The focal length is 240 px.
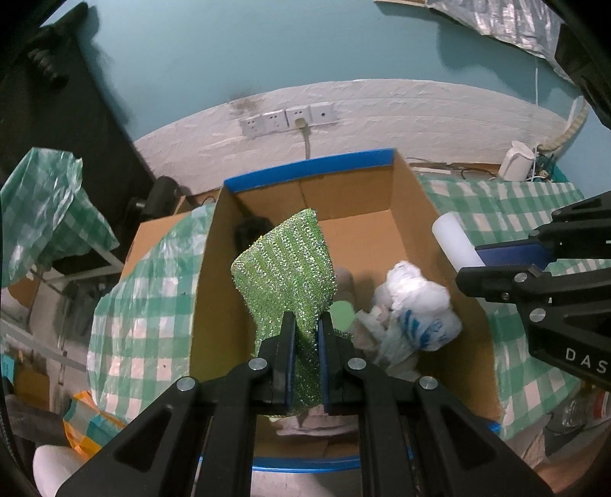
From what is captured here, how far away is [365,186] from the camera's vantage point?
297mm

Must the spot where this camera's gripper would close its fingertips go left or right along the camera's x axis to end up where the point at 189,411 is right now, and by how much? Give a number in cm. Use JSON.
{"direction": "left", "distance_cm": 3.4}

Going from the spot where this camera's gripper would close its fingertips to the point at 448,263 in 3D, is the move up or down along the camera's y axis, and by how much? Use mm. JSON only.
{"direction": "up", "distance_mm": 30}

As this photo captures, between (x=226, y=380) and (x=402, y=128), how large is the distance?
93.4 centimetres

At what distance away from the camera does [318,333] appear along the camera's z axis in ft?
0.34

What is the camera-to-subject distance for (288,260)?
0.13 meters

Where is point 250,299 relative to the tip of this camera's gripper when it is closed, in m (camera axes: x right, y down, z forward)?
(-0.032, -0.010, 0.008)

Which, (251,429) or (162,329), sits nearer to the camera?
(251,429)

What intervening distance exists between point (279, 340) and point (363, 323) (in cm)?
12.3

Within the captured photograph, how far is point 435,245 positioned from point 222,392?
0.698 ft

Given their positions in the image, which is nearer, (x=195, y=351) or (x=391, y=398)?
(x=391, y=398)

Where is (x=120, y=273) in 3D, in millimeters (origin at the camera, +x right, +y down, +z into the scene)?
(-576, 48, 567)

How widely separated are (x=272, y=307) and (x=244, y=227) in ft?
0.60

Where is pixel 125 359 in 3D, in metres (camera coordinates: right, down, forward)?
(-0.294, 0.167, 0.276)

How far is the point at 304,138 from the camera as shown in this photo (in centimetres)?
79.4

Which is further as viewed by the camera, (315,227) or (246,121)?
(246,121)

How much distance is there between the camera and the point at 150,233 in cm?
40.4

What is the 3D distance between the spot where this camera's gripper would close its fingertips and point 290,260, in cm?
3.4

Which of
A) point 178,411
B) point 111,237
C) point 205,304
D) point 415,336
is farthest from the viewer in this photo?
point 111,237

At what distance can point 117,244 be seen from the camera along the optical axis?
48.9cm

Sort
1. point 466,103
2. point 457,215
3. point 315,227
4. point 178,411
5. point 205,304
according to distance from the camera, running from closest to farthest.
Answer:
1. point 178,411
2. point 315,227
3. point 205,304
4. point 457,215
5. point 466,103

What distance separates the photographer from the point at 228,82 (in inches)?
23.03

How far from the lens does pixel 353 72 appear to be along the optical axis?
1.861 feet

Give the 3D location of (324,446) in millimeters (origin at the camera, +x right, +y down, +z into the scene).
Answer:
(17, 163, 154)

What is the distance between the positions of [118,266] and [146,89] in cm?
63.9

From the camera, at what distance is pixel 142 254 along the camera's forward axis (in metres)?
0.38

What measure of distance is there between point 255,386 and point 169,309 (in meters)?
0.32
